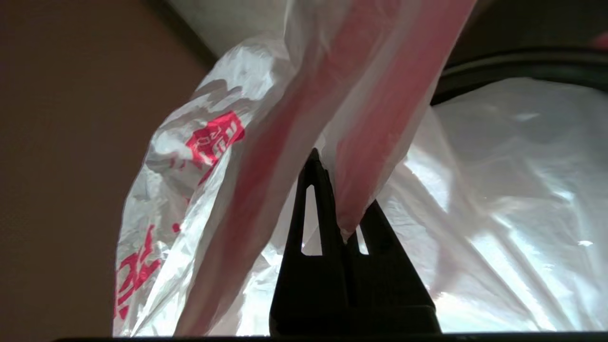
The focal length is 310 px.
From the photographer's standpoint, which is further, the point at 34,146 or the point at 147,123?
the point at 147,123

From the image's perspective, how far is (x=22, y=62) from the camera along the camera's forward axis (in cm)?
49.9

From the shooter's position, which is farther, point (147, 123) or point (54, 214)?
point (147, 123)

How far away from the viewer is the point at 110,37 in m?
0.59

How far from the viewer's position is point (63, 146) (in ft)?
1.64

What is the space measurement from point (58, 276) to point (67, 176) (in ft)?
0.51

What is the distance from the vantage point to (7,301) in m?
0.42

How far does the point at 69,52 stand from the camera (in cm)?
54.3

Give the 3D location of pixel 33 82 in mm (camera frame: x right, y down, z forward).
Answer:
(-453, -147, 500)

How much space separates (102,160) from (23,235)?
15.6 centimetres

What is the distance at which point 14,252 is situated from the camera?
43.2cm

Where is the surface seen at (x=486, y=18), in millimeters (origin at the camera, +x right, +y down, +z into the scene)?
(220, -186, 370)

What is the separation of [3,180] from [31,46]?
236 mm

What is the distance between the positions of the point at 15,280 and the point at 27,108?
26.6 cm

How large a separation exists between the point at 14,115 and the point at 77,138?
0.282ft

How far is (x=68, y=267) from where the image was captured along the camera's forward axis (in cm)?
47.4

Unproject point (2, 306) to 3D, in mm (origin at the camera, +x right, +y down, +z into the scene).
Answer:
(-415, 186, 412)

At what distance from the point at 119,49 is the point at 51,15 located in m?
0.11

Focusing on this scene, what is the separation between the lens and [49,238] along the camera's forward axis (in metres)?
0.46

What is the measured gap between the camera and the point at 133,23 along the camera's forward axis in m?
0.63
